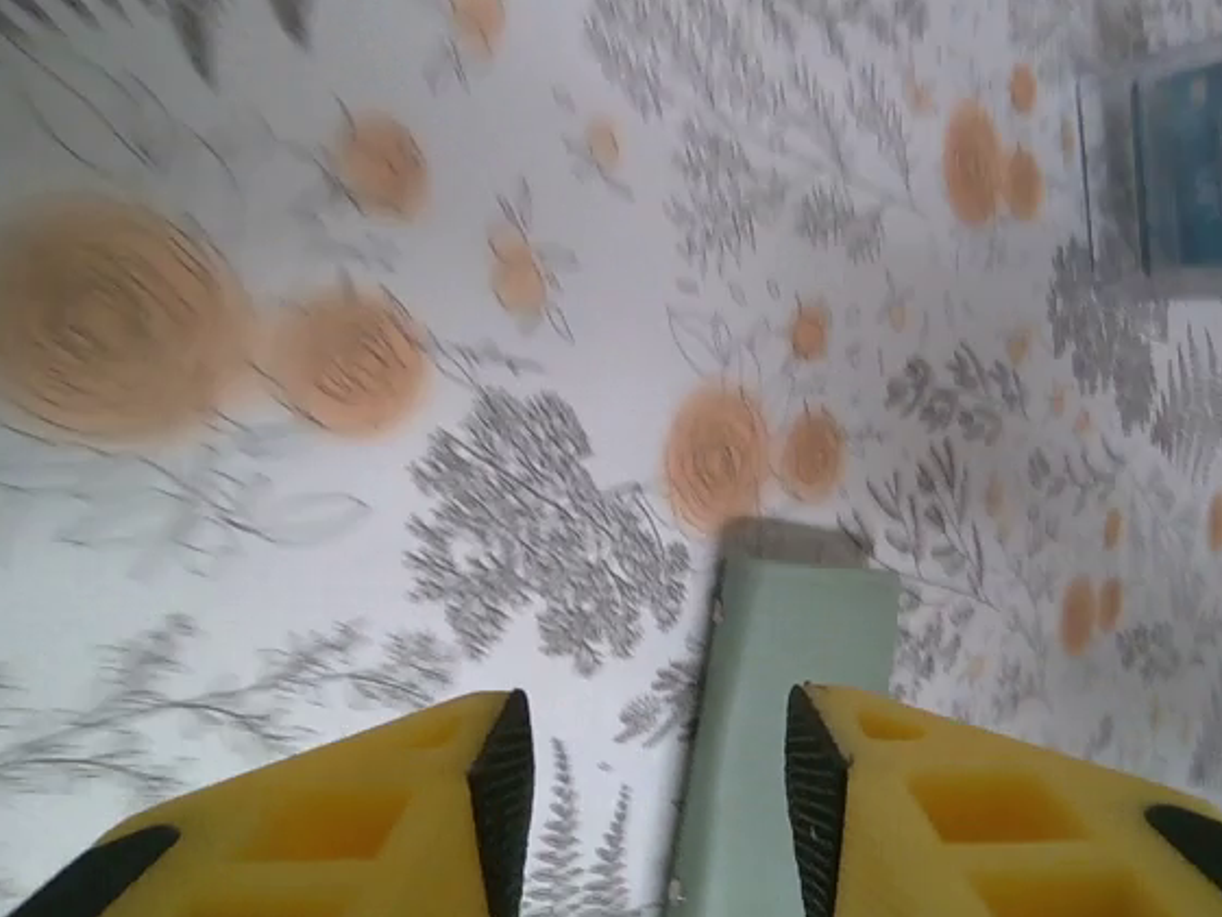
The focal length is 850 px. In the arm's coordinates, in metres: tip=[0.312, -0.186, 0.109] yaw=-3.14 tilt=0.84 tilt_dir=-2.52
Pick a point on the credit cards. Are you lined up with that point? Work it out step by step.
Credit cards: pixel (1199, 162)
Where the gripper would land if lowered straight down: (327, 594)
Gap right in the picture ≈ 0.370 m
Gap up in the picture ≈ 0.140 m
Picture right, in the arm's axes = (cos(yaw), sin(yaw)) = (cos(-3.14), sin(-3.14)) = (-1.000, -0.002)
Picture up, in the arm's axes = (-sin(yaw), cos(yaw)) = (0.002, -1.000)
Move = gap right · picture right + gap up · picture up = 0.370 · (-1.000, -0.002) + 0.140 · (0.002, -1.000) = (-0.370, -0.141) m
New position = tip + move = (0.312, -0.186) + (-0.370, -0.141) = (-0.058, -0.327) m
Length of the move = √((-0.370)² + (-0.141)²) = 0.396 m
Lined up (within 0.02 m)? 0.396 ≥ 0.02, so no
